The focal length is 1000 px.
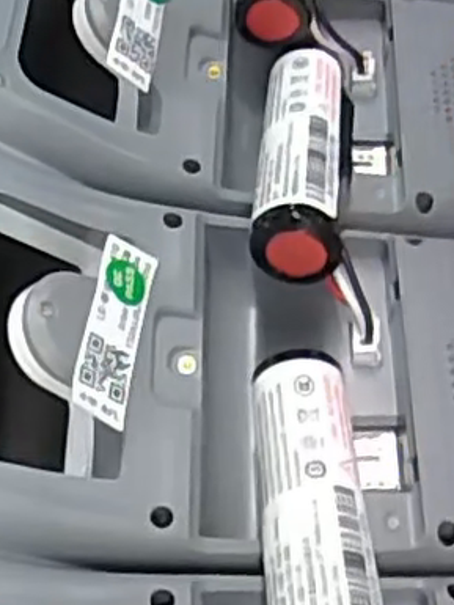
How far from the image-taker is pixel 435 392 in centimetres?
20.5

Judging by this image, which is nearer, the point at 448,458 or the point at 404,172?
the point at 448,458

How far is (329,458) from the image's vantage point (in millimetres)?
178

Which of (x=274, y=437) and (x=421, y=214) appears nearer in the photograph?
(x=274, y=437)

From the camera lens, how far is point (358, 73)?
0.817 feet

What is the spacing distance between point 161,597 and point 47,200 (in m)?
0.078

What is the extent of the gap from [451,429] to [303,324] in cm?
4.3

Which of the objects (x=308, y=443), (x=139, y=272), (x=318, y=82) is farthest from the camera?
(x=318, y=82)

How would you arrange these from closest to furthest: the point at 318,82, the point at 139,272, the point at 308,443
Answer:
1. the point at 308,443
2. the point at 139,272
3. the point at 318,82

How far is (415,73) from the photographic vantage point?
246mm

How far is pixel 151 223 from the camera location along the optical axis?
209 millimetres

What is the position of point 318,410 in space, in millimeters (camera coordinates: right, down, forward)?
(17, 20, 184)

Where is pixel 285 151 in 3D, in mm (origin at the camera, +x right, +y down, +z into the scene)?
(12, -32, 208)

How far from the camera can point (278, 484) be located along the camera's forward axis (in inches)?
6.95

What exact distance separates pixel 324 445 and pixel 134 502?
35mm

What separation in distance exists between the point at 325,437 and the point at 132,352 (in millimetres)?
40

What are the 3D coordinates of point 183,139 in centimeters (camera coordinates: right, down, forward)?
(-1.0, -3.7, 22.1)

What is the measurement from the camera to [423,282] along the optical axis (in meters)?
0.216

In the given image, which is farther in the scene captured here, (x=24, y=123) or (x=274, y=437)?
(x=24, y=123)

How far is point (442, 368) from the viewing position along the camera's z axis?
0.679 feet

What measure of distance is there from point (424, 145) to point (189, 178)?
0.193 feet

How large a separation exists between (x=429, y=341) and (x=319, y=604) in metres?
0.069

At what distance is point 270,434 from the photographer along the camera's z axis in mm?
184
